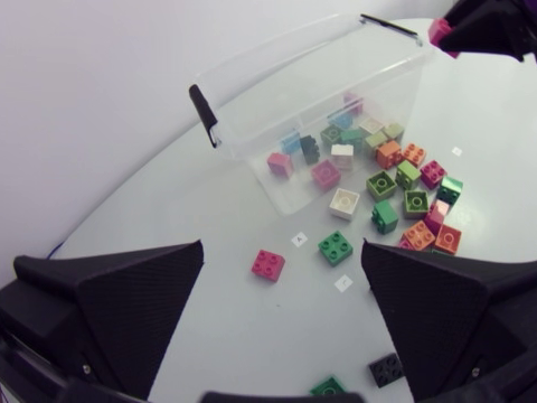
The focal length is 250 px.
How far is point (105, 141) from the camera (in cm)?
44.0
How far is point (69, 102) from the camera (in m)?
0.342
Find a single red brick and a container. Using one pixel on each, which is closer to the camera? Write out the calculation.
Single red brick: at (267, 265), depth ≈ 30.3 cm
Container: at (271, 83), depth ≈ 36.8 cm
Compare the depths: 30.3 < 36.8
Closer: single red brick
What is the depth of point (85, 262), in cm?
5.0
